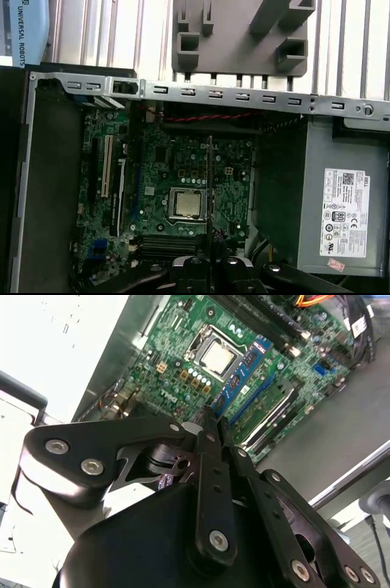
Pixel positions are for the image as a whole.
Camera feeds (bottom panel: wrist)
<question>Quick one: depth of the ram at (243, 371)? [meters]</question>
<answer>Looks like 0.150 meters.</answer>
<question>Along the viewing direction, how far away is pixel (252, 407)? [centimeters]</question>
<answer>About 32.2 centimeters from the camera.</answer>
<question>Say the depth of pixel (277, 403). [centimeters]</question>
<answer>About 27.3 centimeters.</answer>
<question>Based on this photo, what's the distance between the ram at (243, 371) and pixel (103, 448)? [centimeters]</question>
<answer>My estimate is 10.2 centimeters.</answer>
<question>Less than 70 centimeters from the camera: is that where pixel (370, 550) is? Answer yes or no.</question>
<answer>yes</answer>
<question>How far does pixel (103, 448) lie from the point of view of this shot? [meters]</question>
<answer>0.084 meters from the camera.</answer>
